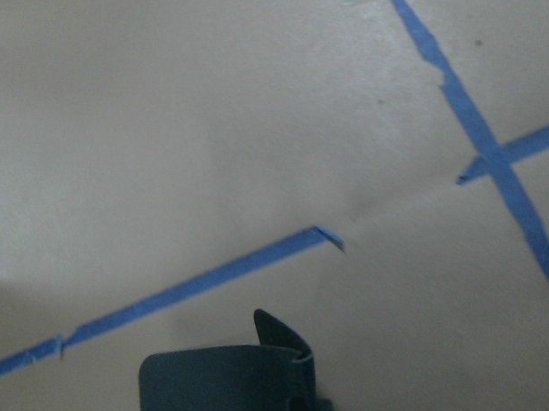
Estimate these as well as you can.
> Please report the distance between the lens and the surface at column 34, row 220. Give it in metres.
0.293 m
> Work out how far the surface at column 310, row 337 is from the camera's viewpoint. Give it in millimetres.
208 mm
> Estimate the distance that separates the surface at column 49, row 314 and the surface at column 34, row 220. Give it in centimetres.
7.0 cm
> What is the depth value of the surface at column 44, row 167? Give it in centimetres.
30.0 cm
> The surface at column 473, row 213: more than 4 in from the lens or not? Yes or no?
Yes
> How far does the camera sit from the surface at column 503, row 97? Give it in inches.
7.8 in
